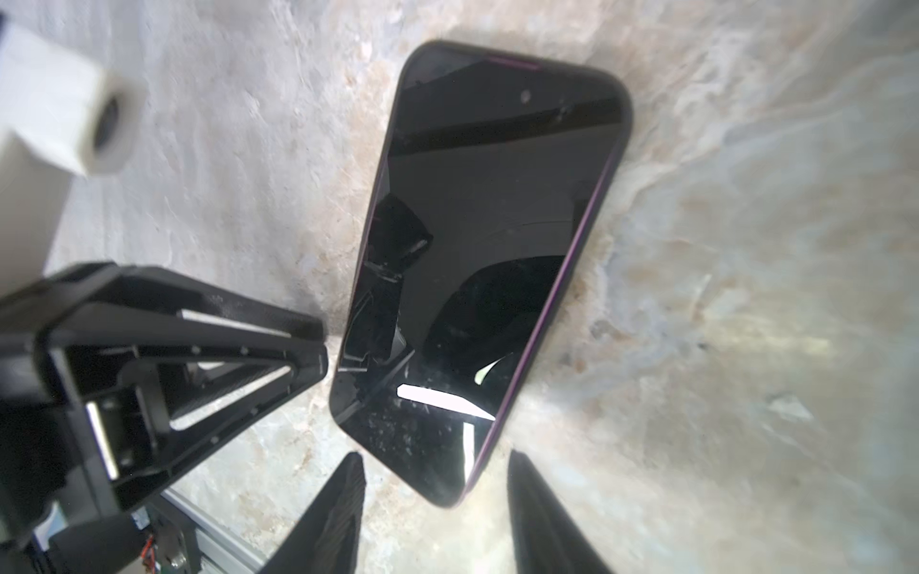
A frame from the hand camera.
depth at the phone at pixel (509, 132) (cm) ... 10
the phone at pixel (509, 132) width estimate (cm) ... 8
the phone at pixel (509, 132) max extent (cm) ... 15
